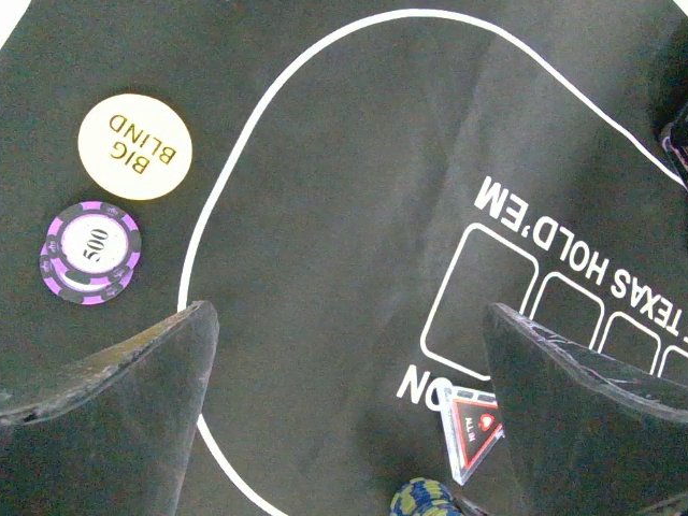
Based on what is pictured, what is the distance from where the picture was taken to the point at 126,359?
3.85 inches

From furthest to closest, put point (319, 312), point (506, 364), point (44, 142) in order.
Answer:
point (319, 312)
point (44, 142)
point (506, 364)

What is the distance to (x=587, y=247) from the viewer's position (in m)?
0.346

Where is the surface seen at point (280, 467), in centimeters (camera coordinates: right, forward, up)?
(-3.7, 26.5, -12.0)

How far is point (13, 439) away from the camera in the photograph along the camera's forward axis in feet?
0.207

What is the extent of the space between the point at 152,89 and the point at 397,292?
17.5cm

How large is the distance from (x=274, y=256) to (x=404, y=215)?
0.085 meters

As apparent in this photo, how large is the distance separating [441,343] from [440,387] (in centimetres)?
2.9

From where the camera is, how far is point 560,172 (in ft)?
1.088

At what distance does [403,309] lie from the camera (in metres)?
0.289

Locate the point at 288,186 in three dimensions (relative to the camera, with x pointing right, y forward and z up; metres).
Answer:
(-0.031, 0.258, 0.040)

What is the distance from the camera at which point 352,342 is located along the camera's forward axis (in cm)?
27.8

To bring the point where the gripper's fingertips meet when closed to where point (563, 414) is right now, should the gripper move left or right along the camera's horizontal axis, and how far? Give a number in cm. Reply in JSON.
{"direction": "right", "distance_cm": 4.3}

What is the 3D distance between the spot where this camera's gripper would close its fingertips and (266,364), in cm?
12.5

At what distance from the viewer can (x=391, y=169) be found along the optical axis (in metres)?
0.281

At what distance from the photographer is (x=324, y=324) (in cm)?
27.0

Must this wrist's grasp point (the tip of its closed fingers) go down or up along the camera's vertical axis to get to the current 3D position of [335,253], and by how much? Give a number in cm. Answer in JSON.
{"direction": "up", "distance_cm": 2.1}

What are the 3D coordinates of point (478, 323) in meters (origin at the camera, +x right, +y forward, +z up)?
(0.092, 0.312, -0.044)

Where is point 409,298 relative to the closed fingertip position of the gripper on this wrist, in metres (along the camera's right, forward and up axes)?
(0.040, 0.141, -0.007)

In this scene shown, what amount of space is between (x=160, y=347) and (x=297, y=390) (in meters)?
0.168

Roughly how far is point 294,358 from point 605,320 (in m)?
0.253

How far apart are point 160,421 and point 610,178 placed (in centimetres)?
36.1

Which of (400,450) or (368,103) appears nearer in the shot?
(368,103)

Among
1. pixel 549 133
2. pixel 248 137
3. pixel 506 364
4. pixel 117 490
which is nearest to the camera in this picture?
pixel 117 490

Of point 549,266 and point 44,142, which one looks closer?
point 44,142

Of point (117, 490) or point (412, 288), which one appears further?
point (412, 288)

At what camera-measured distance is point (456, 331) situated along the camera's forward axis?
1.002ft
